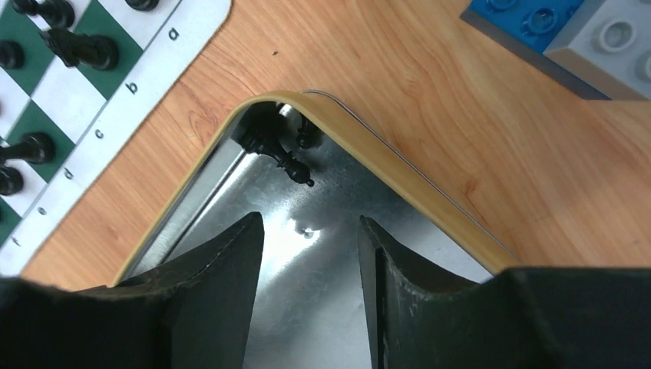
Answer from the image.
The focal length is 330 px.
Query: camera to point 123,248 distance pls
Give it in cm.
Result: Approximately 20.8 cm.
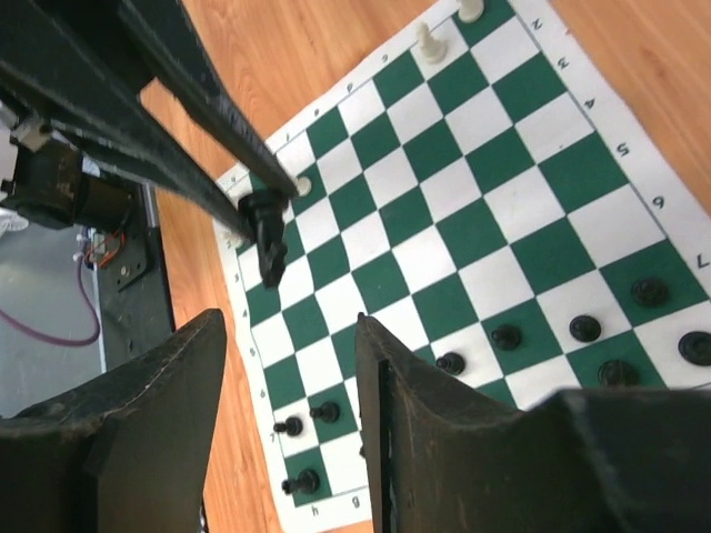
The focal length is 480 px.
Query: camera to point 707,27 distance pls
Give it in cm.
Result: Approximately 28.3 cm.
